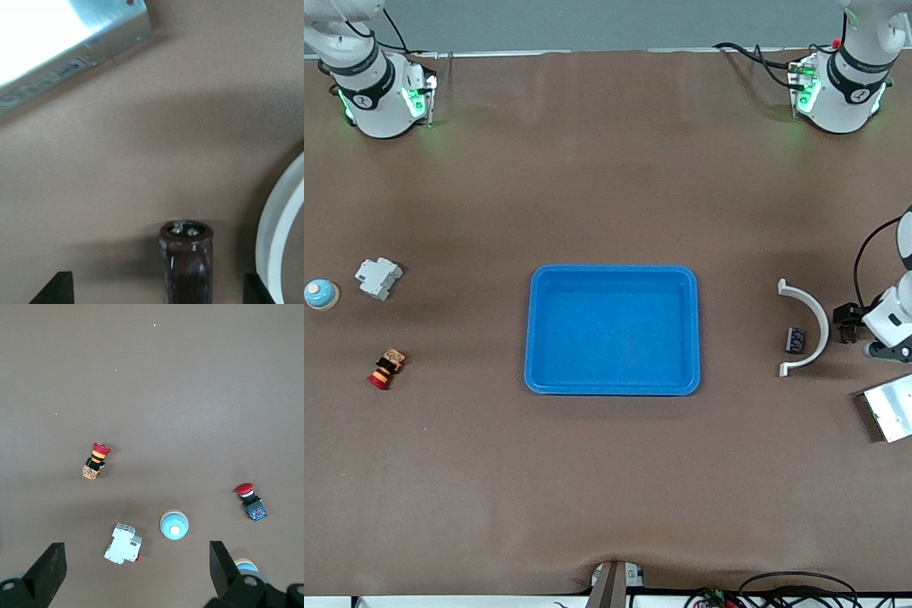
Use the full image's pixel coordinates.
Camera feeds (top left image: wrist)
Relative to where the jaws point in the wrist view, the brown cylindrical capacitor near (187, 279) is 1.1 cm up.
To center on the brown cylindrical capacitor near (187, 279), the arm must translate right.
